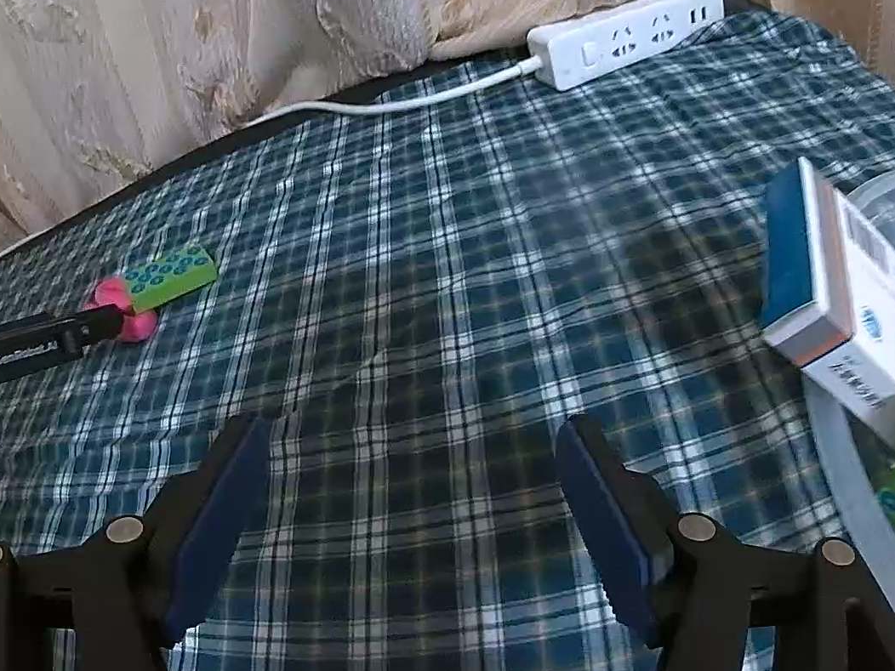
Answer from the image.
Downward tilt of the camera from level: 48°
